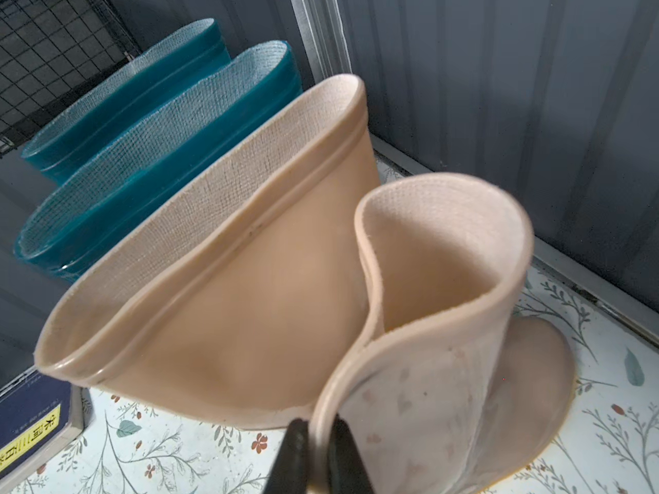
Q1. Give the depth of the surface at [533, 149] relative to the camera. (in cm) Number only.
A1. 34.3

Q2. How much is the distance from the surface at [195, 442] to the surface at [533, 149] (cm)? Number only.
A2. 44.2

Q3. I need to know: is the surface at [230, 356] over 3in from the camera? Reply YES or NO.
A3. YES

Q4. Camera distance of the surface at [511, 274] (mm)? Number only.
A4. 89

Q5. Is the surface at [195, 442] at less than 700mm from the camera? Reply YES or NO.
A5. YES

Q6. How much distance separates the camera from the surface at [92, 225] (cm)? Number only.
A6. 16.1

